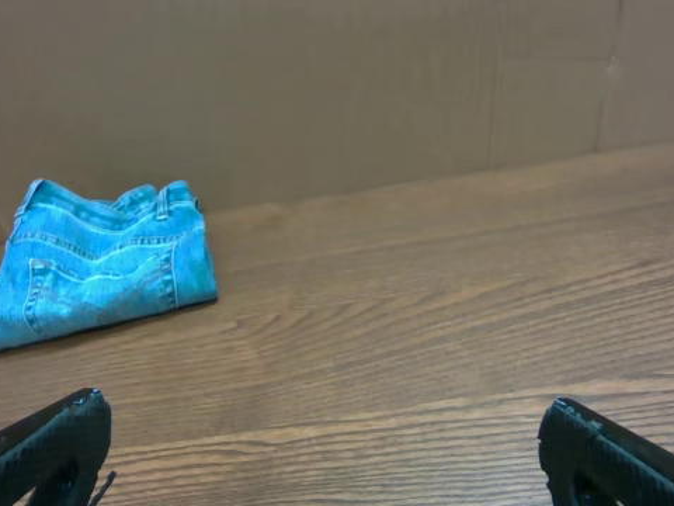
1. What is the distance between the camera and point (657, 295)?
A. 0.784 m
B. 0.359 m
B. 0.359 m
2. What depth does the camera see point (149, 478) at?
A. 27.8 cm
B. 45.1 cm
A. 27.8 cm
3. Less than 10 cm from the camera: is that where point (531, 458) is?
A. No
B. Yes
A. No
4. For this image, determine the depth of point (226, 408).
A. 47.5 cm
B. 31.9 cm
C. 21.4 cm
B. 31.9 cm
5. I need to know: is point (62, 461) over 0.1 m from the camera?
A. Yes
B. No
B. No
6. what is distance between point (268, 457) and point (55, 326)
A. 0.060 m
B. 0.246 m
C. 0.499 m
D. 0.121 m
B. 0.246 m
